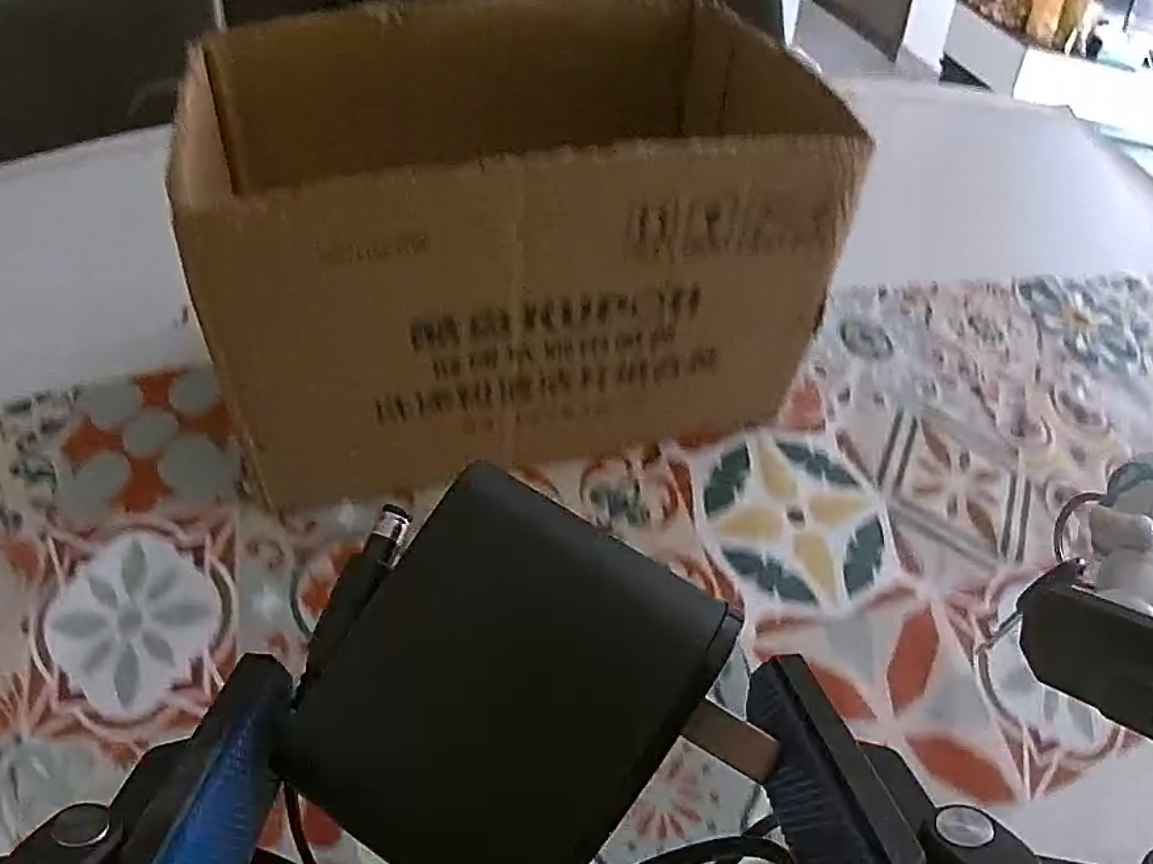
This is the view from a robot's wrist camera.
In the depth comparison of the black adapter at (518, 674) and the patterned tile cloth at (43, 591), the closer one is the black adapter.
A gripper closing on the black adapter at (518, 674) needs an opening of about 41 millimeters.
